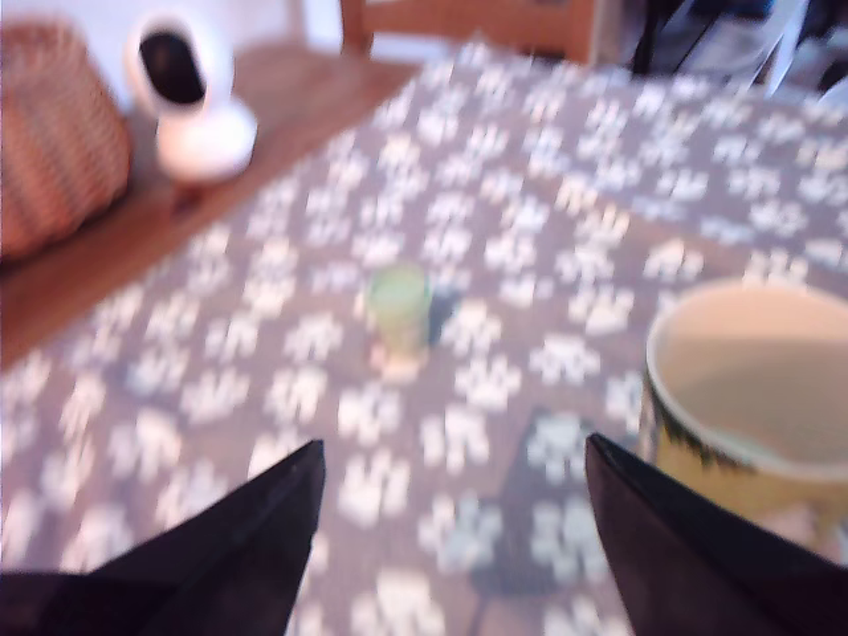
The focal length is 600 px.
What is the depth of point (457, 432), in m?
0.296
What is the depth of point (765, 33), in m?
1.633
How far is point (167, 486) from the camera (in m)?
0.291
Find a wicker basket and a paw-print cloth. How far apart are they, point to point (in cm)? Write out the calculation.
Wicker basket: pixel (66, 138), depth ≈ 42.7 cm
Paw-print cloth: pixel (566, 198), depth ≈ 44.9 cm
Difference in the image plane ≈ 36.0 cm
Depth difference = 44.9 − 42.7 = 2.2 cm
Straight-line distance = √(difference in the image plane² + depth difference²) = √(36.0² + 2.2²) = 36.1 cm
